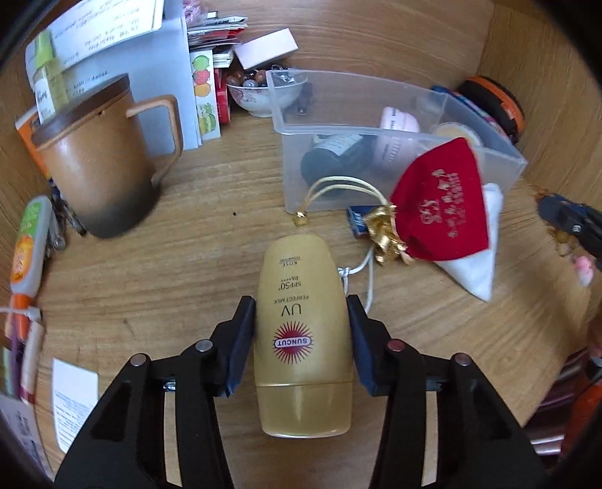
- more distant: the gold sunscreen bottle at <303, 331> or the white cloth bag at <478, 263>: The white cloth bag.
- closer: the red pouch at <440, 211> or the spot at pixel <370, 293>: The red pouch at <440, 211>.
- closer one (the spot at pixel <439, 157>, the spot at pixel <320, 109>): The spot at pixel <439, 157>.
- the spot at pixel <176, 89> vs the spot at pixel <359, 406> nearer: The spot at pixel <359, 406>.
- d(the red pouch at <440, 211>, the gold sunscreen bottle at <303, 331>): 105 mm.
